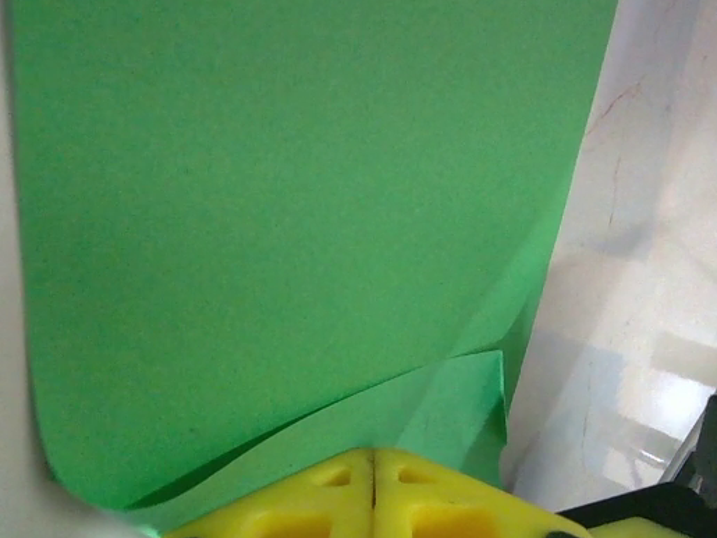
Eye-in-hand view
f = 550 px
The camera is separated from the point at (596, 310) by 16.6 centimeters.
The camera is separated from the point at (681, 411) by 34.0 centimeters.
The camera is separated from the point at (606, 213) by 15.1 centimeters.
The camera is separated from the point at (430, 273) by 9.2 centimeters.
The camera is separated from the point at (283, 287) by 6.9 centimeters.
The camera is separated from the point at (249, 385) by 6.9 centimeters.
